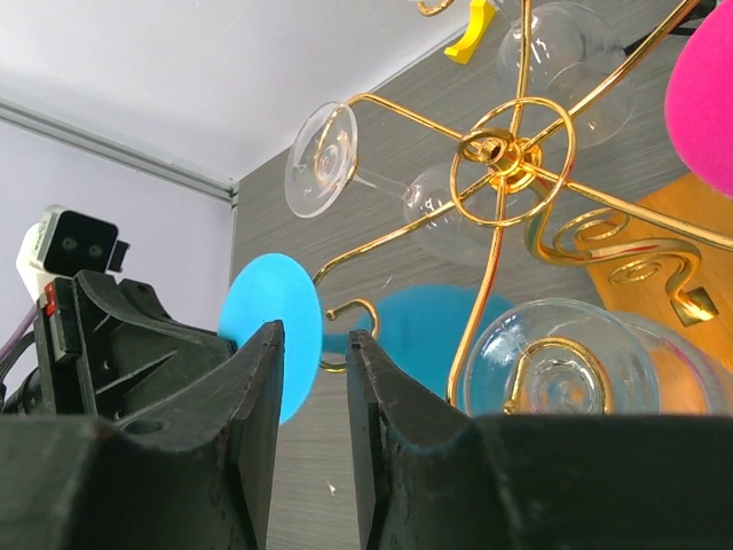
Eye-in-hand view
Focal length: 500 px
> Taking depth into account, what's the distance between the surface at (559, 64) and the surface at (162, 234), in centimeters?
Around 89.0 cm.
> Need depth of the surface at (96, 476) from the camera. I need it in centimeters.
Around 3.5 cm.
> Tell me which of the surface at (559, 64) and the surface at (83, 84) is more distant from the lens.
the surface at (83, 84)
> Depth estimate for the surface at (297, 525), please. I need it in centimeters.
Maybe 70.7 cm.
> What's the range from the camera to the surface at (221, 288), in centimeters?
It's roughly 104.6 cm from the lens.
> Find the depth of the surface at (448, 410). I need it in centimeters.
That's 8.4 cm.
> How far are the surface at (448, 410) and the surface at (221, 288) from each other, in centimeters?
I'd say 101.6 cm.
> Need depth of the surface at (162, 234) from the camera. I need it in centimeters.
Around 100.2 cm.
